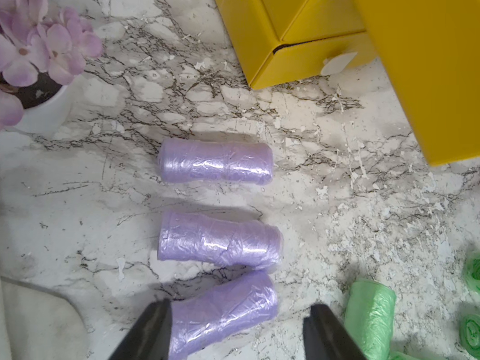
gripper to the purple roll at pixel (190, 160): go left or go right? Left
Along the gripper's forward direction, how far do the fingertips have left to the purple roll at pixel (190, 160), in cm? 15.7 cm
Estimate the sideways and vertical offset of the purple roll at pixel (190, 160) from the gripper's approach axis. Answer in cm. Left 3.7 cm; down 3.7 cm
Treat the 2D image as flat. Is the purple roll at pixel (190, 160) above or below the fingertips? Above
